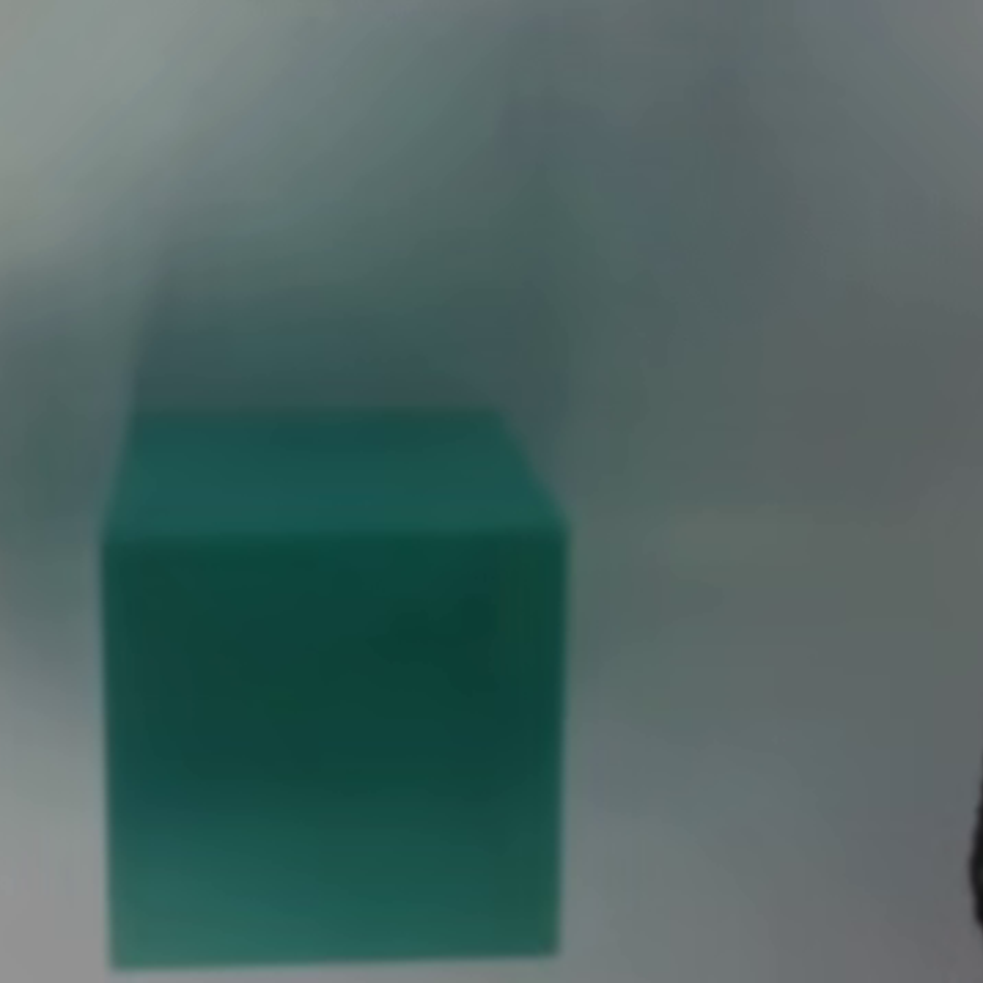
Q1. Along the approach vector, what's the offset from the TCP to the loose teal-green cube at (330, 682)?
A1. approx. 1.7cm

